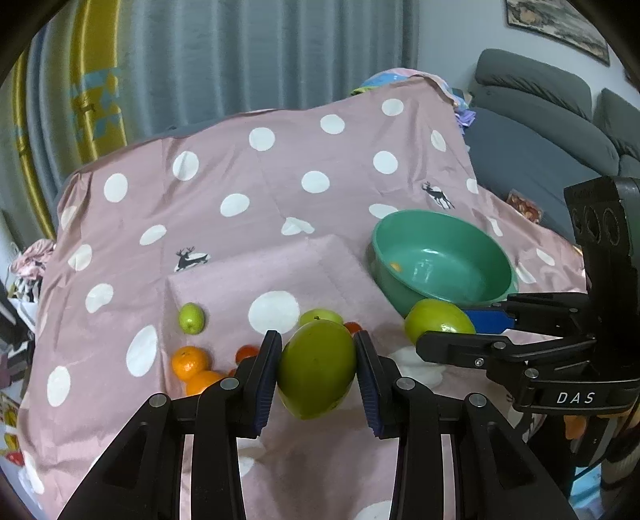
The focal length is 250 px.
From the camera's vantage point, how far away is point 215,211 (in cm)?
50.5

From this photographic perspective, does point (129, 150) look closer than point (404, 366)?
No

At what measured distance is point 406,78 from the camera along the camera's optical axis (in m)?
0.58

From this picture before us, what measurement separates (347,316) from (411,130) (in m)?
0.57

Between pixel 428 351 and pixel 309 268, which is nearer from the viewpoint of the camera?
pixel 428 351

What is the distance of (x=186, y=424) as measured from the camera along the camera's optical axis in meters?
0.06

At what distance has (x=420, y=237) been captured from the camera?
38.3cm

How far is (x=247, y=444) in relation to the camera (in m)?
0.19

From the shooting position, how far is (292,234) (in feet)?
1.35

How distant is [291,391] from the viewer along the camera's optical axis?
0.09 m

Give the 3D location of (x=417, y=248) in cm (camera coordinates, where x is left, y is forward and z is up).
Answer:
(-16.6, 38.8, 4.1)

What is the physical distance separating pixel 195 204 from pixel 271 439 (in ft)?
1.66

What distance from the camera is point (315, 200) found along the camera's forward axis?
21.08 inches

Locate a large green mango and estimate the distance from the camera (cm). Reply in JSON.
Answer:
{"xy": [317, 370], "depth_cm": 9.1}

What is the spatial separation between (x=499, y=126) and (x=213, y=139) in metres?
0.94

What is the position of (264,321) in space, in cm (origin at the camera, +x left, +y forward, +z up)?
(6.9, 30.8, -6.1)

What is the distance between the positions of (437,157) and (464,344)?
0.65 metres

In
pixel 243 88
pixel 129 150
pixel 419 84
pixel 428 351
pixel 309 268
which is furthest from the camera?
pixel 243 88
